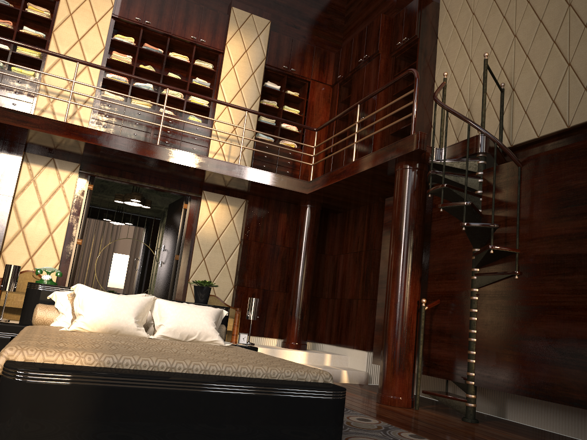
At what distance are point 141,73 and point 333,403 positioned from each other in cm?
577

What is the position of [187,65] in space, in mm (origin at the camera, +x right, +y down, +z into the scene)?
(-1462, -2124, 6989)

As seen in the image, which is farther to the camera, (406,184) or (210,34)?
(210,34)

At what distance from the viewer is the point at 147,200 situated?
23.6 feet

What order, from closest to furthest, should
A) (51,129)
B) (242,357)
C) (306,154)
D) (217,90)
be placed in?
(242,357) → (51,129) → (306,154) → (217,90)

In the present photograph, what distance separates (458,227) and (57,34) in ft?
16.9

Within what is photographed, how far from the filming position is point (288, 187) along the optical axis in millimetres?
6307

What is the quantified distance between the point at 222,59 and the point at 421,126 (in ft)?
9.67

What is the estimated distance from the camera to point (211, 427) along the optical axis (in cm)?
197

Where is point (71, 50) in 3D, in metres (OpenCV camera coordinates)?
(-2.68, -2.06, 6.16)

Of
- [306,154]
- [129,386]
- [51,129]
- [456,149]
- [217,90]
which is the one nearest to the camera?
[129,386]

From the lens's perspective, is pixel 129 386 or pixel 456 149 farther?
pixel 456 149

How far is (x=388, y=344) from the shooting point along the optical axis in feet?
14.7

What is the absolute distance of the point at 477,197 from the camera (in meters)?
4.30

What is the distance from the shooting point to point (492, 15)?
17.9 feet

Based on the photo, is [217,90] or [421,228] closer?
[421,228]

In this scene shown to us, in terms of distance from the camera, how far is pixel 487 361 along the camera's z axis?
3.93 metres

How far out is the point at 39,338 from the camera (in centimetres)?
237

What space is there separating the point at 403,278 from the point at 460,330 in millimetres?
647

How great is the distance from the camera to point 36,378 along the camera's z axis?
68.6 inches

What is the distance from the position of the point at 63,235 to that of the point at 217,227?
5.99 ft

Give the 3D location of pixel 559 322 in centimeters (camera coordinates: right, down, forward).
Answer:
(180, 69, 344)

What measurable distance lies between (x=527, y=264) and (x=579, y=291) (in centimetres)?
46
